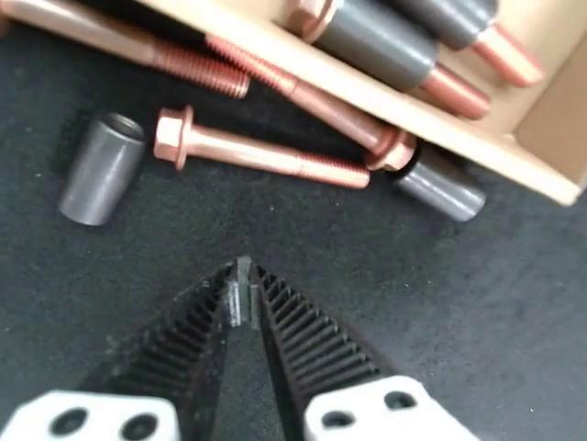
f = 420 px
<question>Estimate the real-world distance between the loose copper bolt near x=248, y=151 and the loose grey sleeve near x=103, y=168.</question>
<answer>4.3 cm</answer>
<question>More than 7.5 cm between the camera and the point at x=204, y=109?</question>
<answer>yes</answer>
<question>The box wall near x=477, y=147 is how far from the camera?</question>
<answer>Somewhere near 11.8 cm.</answer>
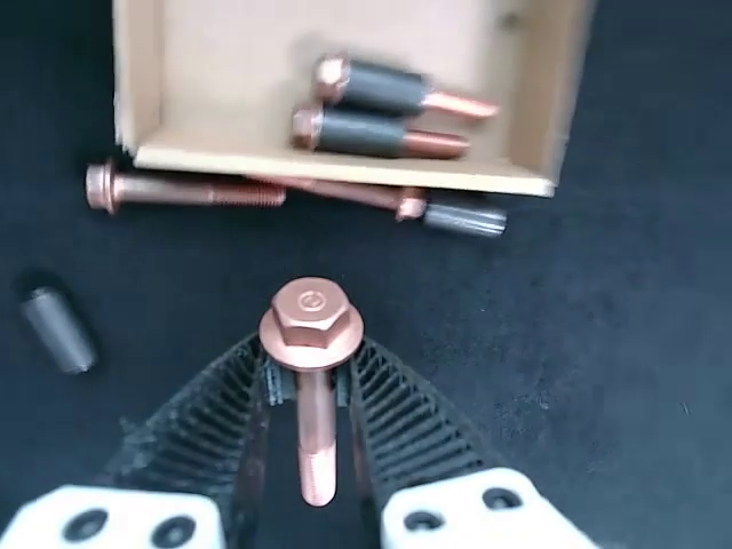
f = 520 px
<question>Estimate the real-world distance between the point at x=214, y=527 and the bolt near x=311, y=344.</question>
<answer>4.9 cm</answer>
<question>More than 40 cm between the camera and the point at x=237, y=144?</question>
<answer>no</answer>
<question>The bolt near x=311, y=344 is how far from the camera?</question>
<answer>Somewhere near 11.6 cm.</answer>
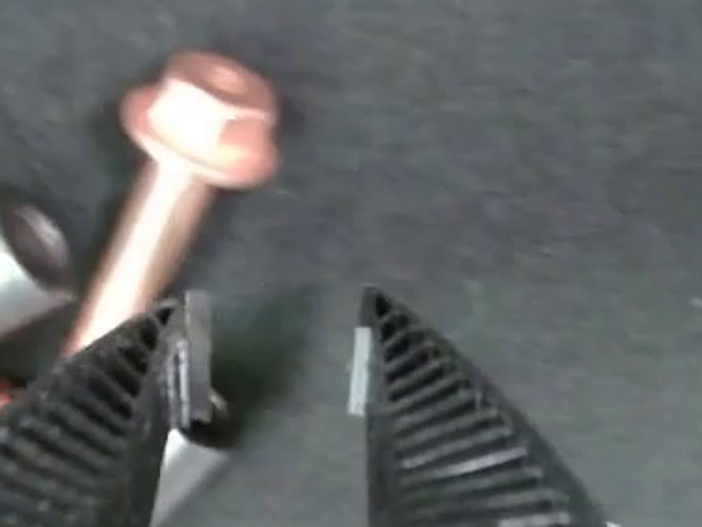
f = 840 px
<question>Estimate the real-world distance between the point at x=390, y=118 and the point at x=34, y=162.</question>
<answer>6.2 cm</answer>
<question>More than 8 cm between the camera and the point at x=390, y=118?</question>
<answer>yes</answer>
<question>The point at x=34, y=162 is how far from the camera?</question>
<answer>Somewhere near 14.2 cm.</answer>
